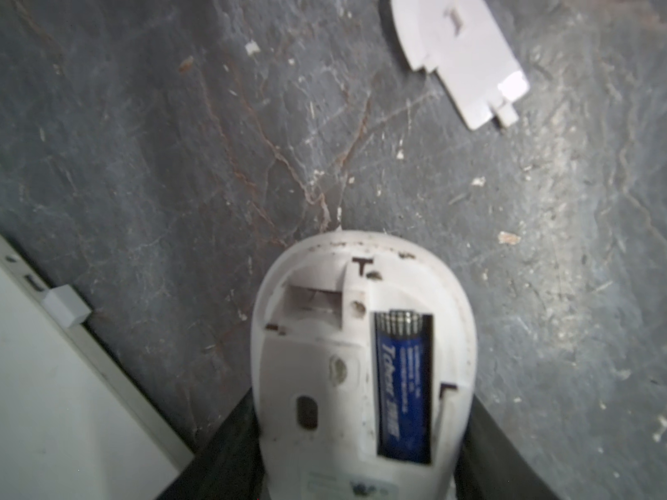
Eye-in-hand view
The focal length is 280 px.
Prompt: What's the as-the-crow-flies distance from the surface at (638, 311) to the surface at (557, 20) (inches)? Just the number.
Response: 3

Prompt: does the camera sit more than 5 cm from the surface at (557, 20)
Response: Yes.

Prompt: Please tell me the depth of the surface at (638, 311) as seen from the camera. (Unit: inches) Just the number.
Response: 3

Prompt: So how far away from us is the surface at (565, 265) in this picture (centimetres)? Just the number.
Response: 8

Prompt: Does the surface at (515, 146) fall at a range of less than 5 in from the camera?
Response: Yes.

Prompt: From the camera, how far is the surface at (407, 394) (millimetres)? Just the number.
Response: 69

